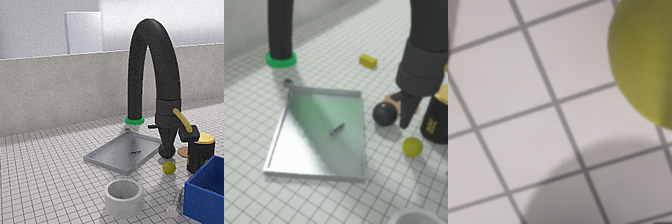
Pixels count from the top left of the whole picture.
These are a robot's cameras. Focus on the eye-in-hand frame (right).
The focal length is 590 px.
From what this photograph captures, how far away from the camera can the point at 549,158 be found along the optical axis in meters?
0.17

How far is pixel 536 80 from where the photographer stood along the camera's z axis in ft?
0.51

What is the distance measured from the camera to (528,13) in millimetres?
146

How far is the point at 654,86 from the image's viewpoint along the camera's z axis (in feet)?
0.38
